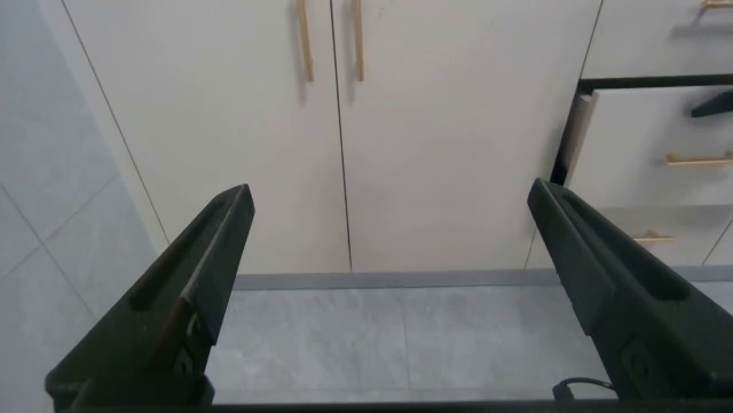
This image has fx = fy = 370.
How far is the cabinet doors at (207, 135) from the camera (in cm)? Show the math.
True size ≈ 39.3 cm
Edge pixels: (124, 142), (337, 126)
Apparent size = sqrt((337 - 124)^2 + (142 - 126)^2) = 214 px
Distance from the camera = focal length * true size / apparent size = 370 * 39.3 / 214 = 67.9 cm
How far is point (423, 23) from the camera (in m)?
0.582
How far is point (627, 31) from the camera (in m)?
0.597
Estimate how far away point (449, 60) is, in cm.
61.7
